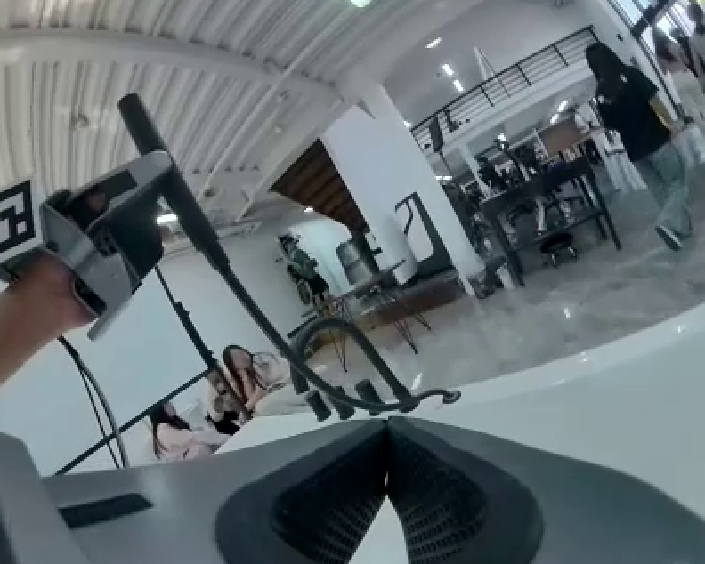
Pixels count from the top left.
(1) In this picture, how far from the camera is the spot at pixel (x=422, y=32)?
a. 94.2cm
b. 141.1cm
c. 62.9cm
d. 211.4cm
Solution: d.
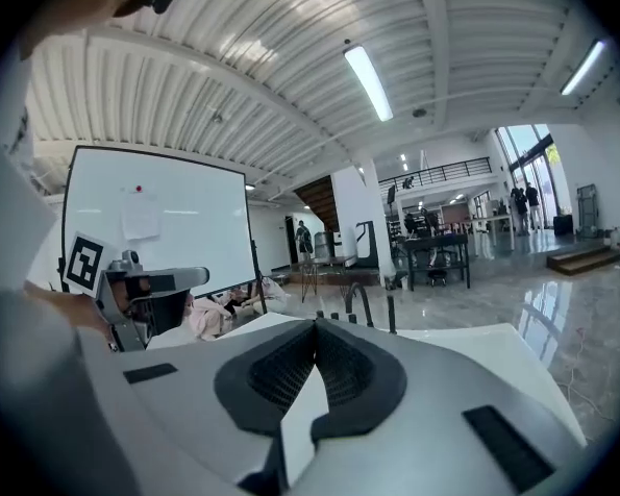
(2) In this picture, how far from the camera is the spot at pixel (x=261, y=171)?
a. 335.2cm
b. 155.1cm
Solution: a.
